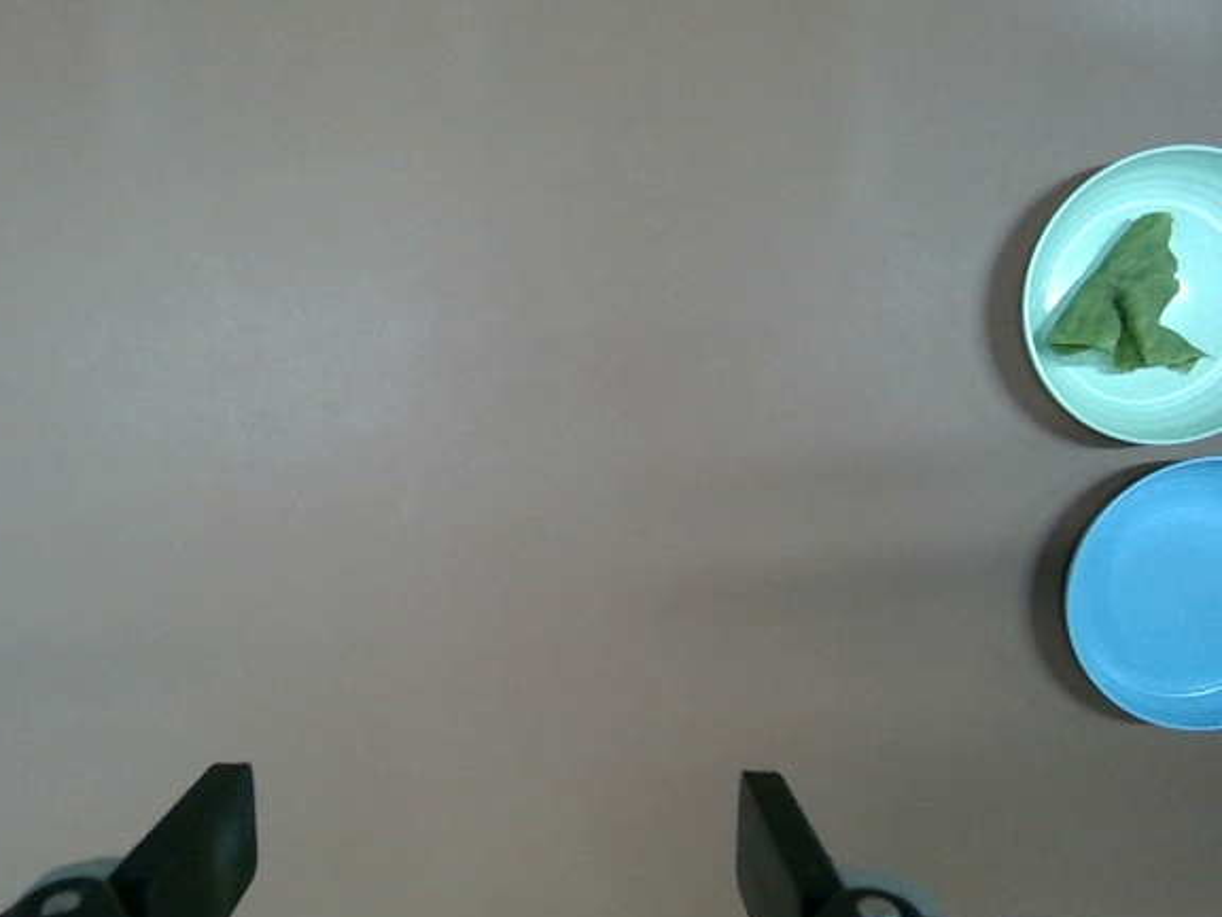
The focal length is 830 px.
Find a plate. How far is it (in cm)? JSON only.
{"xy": [1144, 406], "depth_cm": 57.3}
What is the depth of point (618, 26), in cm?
56.6
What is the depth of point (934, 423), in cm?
59.0
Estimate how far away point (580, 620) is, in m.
0.611
